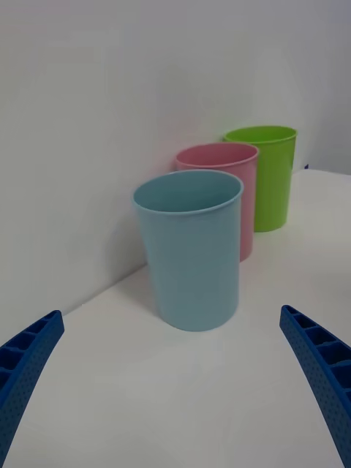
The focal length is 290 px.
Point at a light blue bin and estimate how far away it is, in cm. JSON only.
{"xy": [191, 256], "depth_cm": 39.5}
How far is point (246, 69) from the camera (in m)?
0.678
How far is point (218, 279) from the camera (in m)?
0.432
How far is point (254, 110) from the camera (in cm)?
74.7
